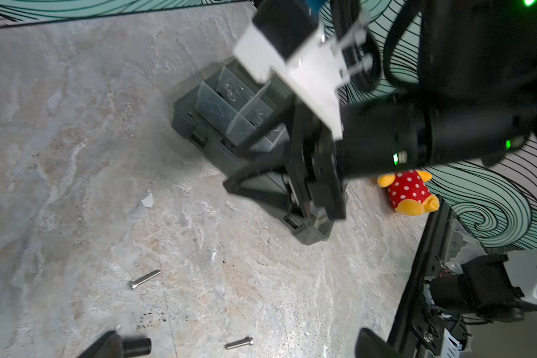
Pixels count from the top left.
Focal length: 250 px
Q1. I need to line up with the screw seen at column 155, row 273. How far sideways in cm? Use a full sentence.
A1. To be in line with the screw seen at column 155, row 273, the fingertips should slide 10.1cm left.

Q2. Distance of the screw seen at column 155, row 273 from the lens in cm? Use a full sentence.
A2. From the viewpoint of this photo, the screw seen at column 155, row 273 is 29.4cm away.

